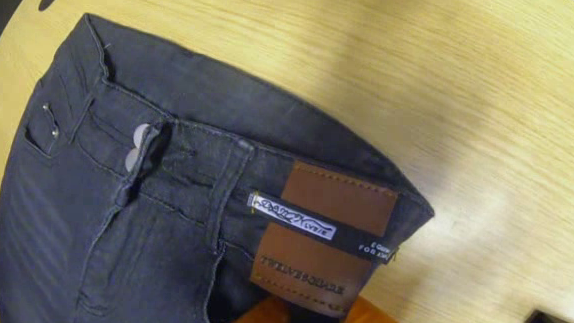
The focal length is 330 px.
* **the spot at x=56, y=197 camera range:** 198 millimeters
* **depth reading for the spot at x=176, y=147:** 165 millimeters
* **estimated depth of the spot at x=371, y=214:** 105 millimeters
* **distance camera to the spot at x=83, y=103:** 198 millimeters
